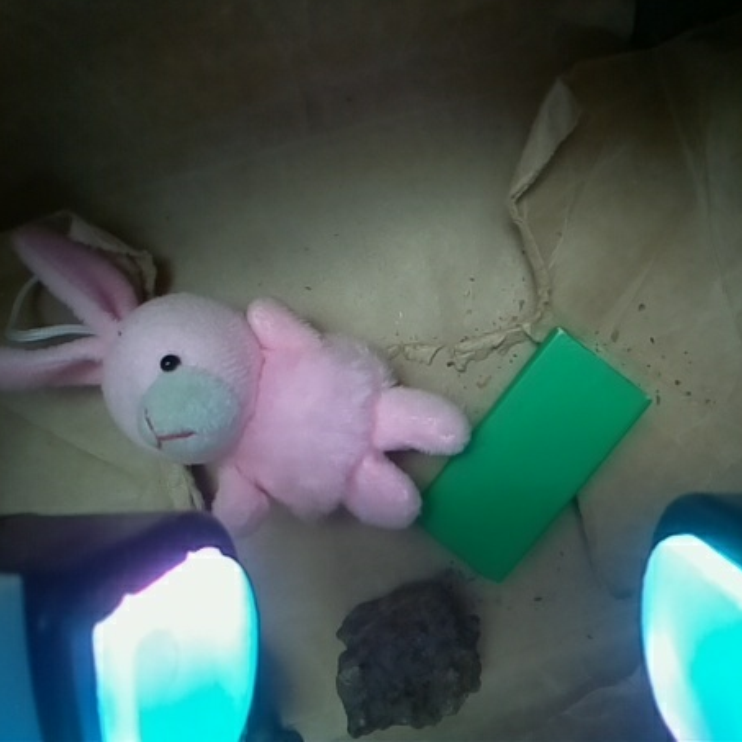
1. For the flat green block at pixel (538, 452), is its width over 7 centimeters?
no
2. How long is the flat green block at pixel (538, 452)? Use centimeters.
about 6.1 centimeters
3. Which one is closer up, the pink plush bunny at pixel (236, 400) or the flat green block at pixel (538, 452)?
the pink plush bunny
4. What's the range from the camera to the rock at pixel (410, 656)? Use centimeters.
about 13.0 centimeters
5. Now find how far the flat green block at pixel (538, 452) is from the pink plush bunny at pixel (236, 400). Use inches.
about 2.8 inches
